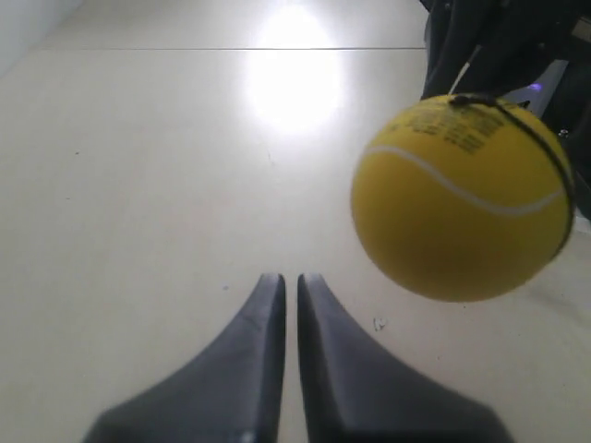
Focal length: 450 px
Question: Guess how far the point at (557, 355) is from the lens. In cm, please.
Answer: 32 centimetres

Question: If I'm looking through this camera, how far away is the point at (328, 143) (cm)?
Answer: 53 centimetres

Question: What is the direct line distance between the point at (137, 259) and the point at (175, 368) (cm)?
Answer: 11 centimetres

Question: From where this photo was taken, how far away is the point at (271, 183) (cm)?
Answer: 47 centimetres

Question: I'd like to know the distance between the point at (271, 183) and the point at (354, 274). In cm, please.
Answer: 15 centimetres

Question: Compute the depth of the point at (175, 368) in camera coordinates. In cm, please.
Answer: 31 centimetres

